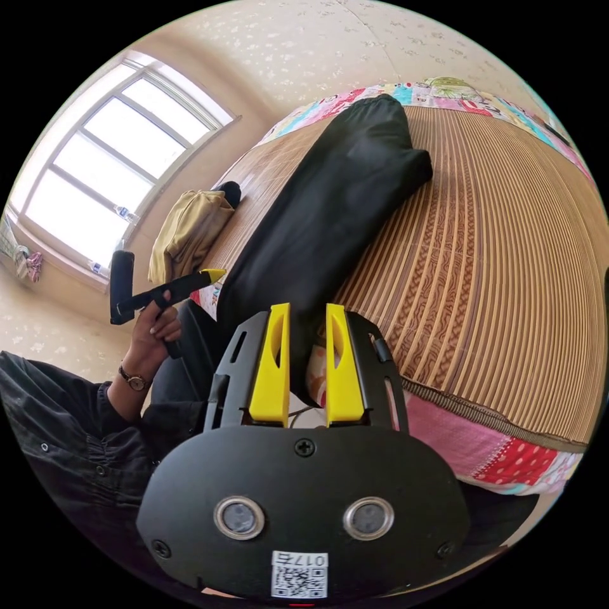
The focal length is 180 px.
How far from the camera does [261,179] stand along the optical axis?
486 millimetres

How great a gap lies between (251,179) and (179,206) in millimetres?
279

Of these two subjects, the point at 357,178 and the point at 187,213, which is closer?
the point at 357,178

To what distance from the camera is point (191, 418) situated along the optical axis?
11.07 inches

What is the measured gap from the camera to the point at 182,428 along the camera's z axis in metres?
0.262

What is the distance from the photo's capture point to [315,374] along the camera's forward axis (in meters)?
0.195

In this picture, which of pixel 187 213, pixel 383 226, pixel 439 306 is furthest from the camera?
pixel 187 213

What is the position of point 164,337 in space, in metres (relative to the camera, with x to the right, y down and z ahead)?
(-0.219, 0.041, 0.227)

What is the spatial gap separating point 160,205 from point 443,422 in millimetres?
1804

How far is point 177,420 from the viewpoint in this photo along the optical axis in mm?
272

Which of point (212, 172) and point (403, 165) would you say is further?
point (212, 172)

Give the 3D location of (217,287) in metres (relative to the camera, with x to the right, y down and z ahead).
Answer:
(-0.183, -0.051, 0.349)

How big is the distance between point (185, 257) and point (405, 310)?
0.519 m

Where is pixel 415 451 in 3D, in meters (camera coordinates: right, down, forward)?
(0.036, 0.046, 0.040)

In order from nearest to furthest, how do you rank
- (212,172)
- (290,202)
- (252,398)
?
(252,398) < (290,202) < (212,172)

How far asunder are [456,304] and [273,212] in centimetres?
31.7

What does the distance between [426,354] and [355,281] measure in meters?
0.112

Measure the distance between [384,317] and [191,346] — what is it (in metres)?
0.418

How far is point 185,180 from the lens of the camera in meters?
1.026

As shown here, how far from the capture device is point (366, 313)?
0.183 meters

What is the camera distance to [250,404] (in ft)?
0.204

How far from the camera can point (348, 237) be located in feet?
0.630

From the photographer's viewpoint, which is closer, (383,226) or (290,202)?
(383,226)
